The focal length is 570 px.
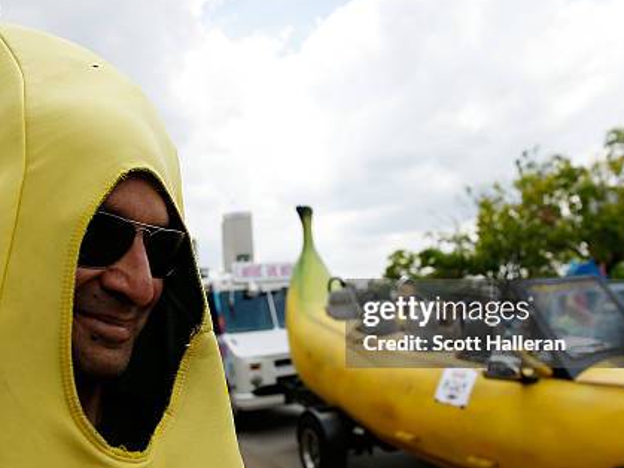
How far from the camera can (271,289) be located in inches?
368

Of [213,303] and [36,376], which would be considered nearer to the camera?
[36,376]

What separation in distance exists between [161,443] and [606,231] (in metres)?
25.2

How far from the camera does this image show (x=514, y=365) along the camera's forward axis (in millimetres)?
3739

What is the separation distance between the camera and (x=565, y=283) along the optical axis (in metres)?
4.04

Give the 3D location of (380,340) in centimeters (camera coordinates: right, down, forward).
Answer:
(58, 92, 505)

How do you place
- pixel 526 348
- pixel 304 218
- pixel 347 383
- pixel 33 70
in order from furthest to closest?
pixel 304 218, pixel 347 383, pixel 526 348, pixel 33 70

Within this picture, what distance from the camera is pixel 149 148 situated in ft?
3.54

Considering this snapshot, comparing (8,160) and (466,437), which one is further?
(466,437)

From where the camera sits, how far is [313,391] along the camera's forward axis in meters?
6.09

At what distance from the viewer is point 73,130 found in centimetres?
97

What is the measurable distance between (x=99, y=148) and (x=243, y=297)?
8105 millimetres

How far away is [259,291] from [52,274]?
327 inches

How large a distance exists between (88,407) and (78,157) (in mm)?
550

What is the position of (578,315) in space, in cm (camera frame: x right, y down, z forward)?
(171, 52, 389)

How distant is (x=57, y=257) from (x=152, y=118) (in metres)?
0.45

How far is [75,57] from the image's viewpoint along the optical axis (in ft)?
3.78

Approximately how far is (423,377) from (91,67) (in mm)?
3836

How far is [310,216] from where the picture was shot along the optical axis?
25.0 feet

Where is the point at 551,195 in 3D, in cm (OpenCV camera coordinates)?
(1017, -164, 2548)

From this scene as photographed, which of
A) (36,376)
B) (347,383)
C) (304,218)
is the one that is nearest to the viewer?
(36,376)

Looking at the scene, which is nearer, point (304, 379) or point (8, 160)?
point (8, 160)

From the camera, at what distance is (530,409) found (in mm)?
3629
